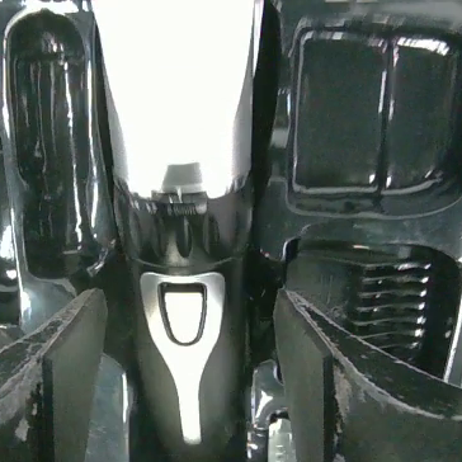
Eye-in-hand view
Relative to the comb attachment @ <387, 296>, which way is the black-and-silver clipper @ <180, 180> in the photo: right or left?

Left

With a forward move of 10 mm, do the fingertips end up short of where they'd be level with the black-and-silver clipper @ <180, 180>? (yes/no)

Yes

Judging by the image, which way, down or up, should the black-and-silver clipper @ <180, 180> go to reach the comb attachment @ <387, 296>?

Down

